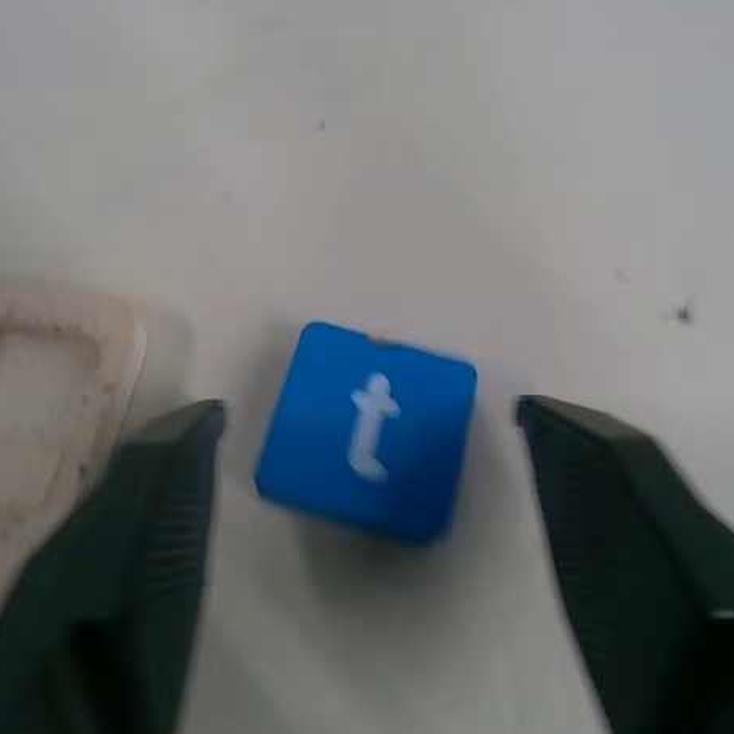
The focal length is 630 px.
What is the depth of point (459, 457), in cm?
10.0
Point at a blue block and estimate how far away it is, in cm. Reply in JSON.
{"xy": [370, 433], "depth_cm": 10.0}
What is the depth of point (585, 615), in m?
0.08
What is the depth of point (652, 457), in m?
0.07
